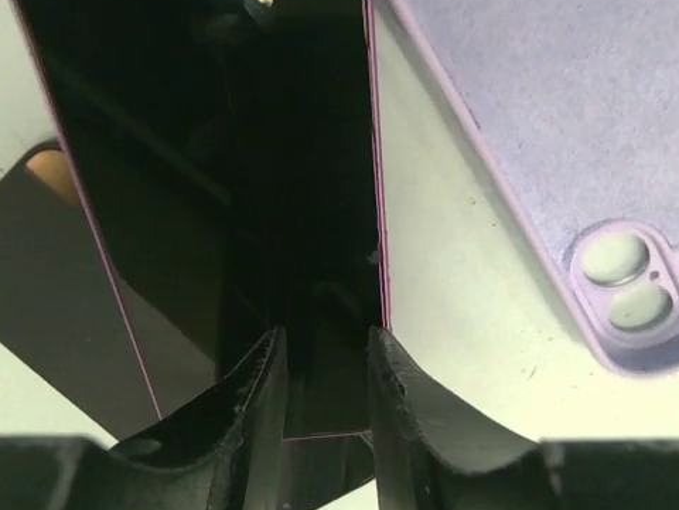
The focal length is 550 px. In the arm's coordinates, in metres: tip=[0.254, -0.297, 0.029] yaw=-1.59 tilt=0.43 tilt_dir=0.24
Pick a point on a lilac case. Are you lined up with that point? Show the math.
Lilac case: at (606, 67)
Going straight down, the gripper lands at: (326, 343)
Error right in the picture ≈ 0.064 m
Error up in the picture ≈ 0.069 m
Picture right, in the arm's axes = (cos(yaw), sin(yaw)) = (cos(-1.59), sin(-1.59)) = (-0.019, -1.000)
Picture up, in the arm's axes = (-sin(yaw), cos(yaw)) = (1.000, -0.019)
Move = error right × picture right + error up × picture up = 0.064 × (-0.019, -1.000) + 0.069 × (1.000, -0.019) = (0.068, -0.065) m
New position = tip + move = (0.254, -0.297) + (0.068, -0.065) = (0.322, -0.362) m
Length of the move = √(0.068² + (-0.065)²) = 0.094 m
Lined up (within 0.02 m)? 0.094 ≥ 0.02, so no
